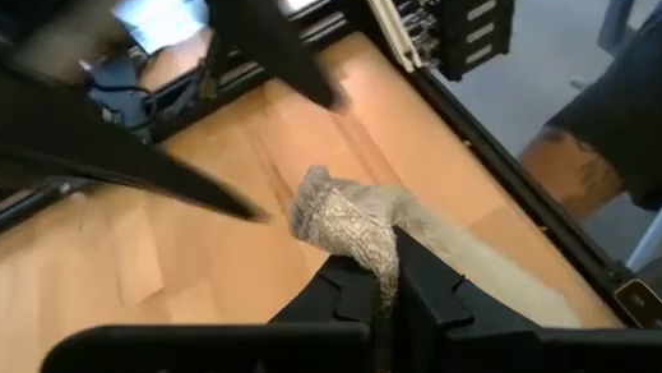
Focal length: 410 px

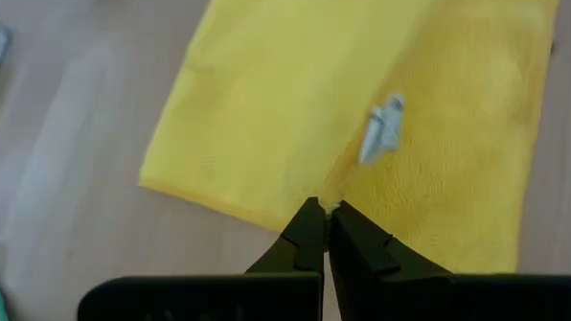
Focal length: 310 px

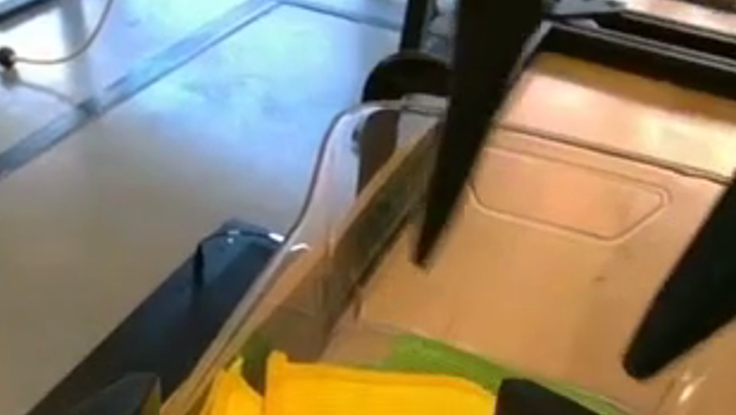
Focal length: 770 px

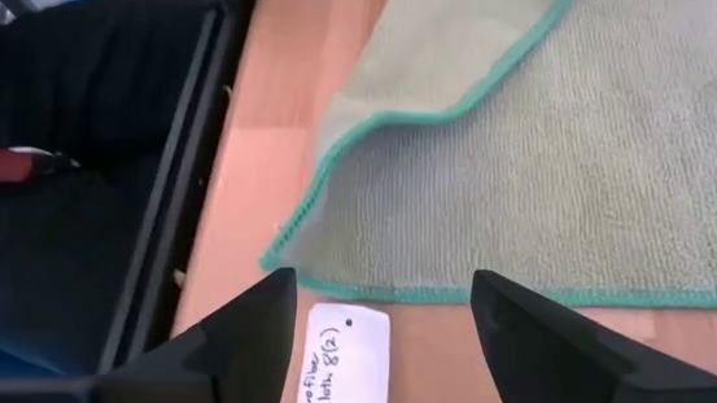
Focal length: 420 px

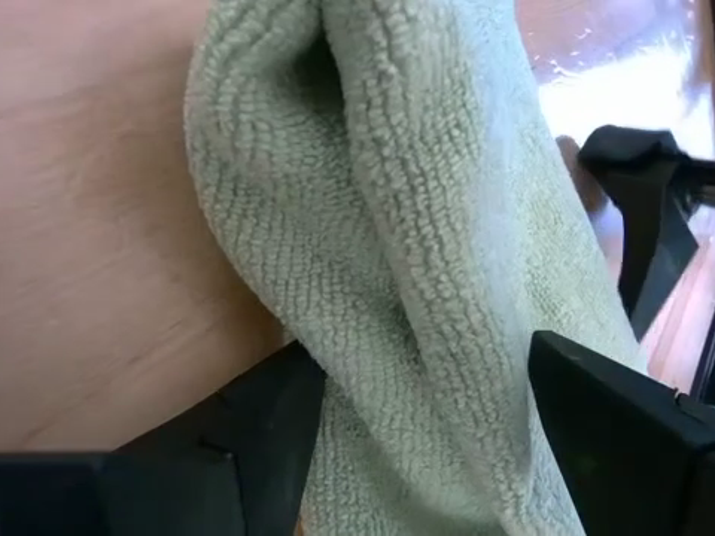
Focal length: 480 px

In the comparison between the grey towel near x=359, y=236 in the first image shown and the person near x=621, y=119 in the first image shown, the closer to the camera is the grey towel.
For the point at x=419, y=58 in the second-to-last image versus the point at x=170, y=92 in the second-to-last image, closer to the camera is the point at x=419, y=58 in the second-to-last image.
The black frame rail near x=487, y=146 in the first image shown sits 40.0 cm from the camera.
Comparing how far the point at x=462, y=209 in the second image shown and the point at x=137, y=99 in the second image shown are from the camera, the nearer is the point at x=462, y=209 in the second image shown.
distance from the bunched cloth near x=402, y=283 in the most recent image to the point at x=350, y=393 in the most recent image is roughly 2.7 cm
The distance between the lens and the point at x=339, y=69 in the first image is 51.0 cm.
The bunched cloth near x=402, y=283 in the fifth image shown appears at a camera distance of 8.7 cm.
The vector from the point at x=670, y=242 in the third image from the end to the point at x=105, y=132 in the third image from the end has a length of 181.9 cm.
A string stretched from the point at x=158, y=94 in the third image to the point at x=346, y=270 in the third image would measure 196.3 cm.
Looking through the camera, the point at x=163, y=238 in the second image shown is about 19.4 cm away.
